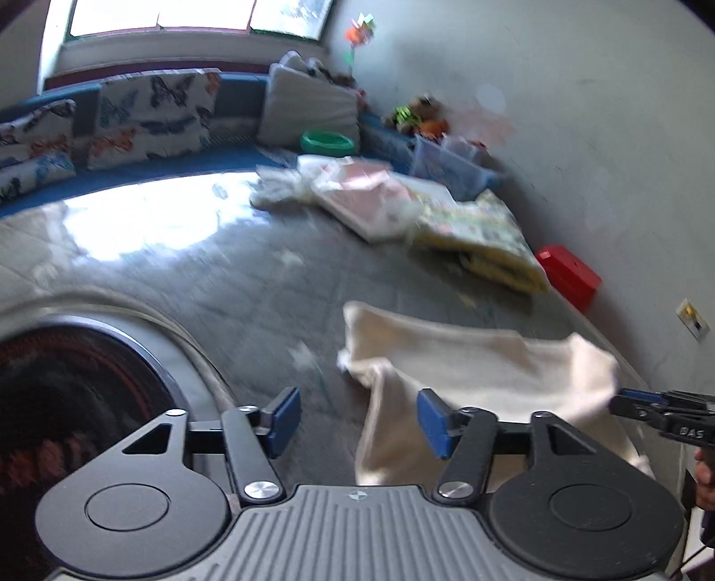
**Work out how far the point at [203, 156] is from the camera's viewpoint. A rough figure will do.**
Roughly 50 inches.

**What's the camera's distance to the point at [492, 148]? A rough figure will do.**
Roughly 57 inches.

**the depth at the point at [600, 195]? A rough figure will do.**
Roughly 44 inches.

